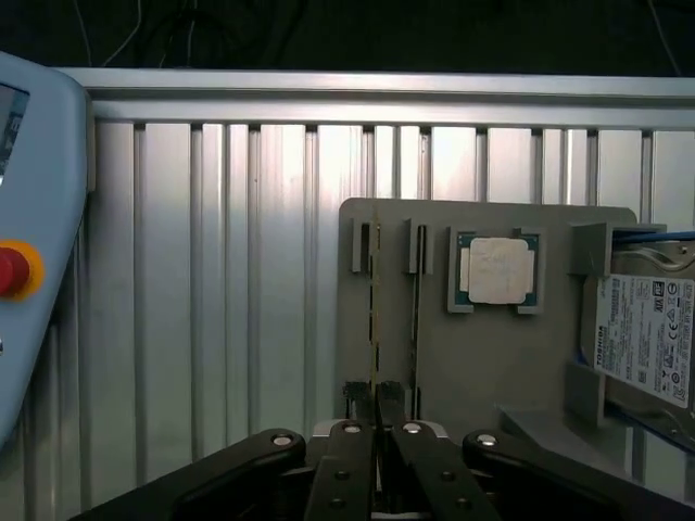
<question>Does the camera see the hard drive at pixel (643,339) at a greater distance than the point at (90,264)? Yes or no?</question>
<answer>no</answer>
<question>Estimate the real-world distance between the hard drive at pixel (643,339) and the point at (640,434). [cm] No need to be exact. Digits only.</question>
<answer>13</answer>
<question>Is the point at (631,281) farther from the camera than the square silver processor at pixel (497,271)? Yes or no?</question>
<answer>no</answer>
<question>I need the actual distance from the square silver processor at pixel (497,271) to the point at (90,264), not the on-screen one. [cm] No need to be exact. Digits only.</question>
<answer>28</answer>
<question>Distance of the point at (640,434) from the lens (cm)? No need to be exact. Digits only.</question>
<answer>31</answer>
